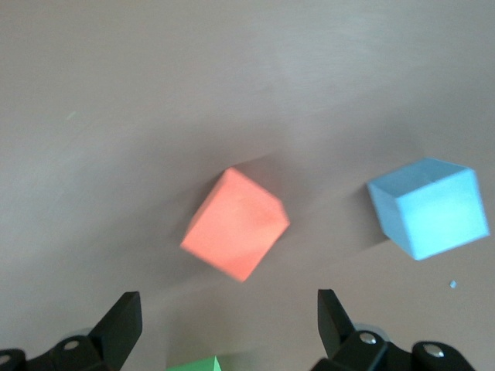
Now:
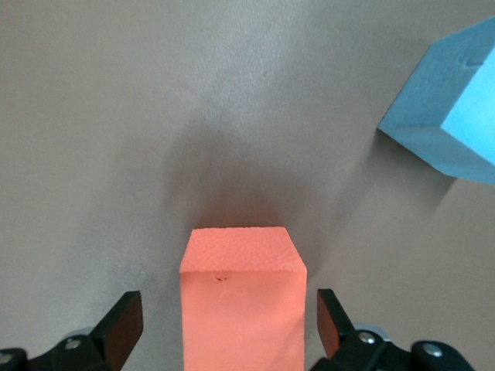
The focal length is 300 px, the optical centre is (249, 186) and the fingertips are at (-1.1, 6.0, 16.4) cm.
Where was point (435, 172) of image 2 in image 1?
[379, 228]
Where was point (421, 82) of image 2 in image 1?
[404, 172]
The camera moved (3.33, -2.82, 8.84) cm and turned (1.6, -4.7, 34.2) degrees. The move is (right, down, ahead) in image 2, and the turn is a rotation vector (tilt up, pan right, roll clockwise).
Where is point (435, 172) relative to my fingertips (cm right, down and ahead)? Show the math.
Match in image 1: (379, 228)
Lens distortion: small
Without the rotation = (379, 228) rotated by (-1.6, 4.7, -34.2) degrees = (412, 147)
Disparity in y = 147 - 172 = -25 px
Pixels from centre = 147 - 186 = -39 px
Depth = (focal length * move down - pixels from centre * move ahead) / disparity = (300 * (-2.82) - (-39) * 8.84) / (-25) = (-846 - (-344.76)) / (-25) = -501.24 / (-25) = 20.0 cm
Right of the camera = (x - centre x) * depth / focal length = (435 - 249) * 20.0 / 300 = 12.4 cm
Down from the camera = (y - centre y) * depth / focal length = (172 - 186) * 20.0 / 300 = -0.9 cm
Offset = (right, down, depth) - fingertips = (12.4, -0.9, 20.0) - (-1.1, 6.0, 16.4) = (13.5, -6.9, 3.6) cm
Would closing now pinch that exact spot? no
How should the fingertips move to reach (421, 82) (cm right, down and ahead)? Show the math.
Match in image 1: (404, 172)
Lens distortion: small, but the shift is too small to rely on once the turn is undone
Depth ≈ 16.8 cm
Right of the camera ≈ 9.8 cm
Down from the camera ≈ -5.9 cm
Offset = (right, down, depth) - fingertips = (9.8, -5.9, 16.8) - (-1.1, 6.0, 16.4) = (10.9, -11.9, 0.4) cm
Would closing now pinch that exact spot? no
